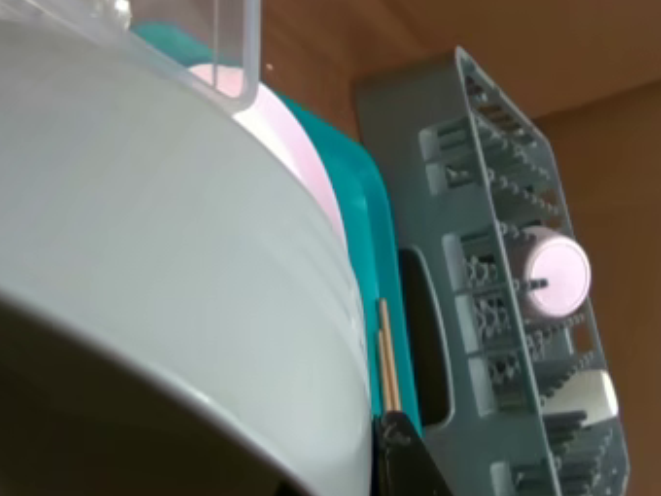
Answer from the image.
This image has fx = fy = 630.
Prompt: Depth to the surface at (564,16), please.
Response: The camera is 79.1 cm from the surface at (564,16).

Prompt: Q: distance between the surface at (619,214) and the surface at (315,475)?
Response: That's roughly 112.1 cm.

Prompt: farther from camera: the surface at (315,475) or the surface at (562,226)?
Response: The surface at (562,226) is more distant.

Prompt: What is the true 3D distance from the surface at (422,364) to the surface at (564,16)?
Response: Roughly 52.3 cm.

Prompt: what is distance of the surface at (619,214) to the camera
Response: Estimated at 106.6 cm.

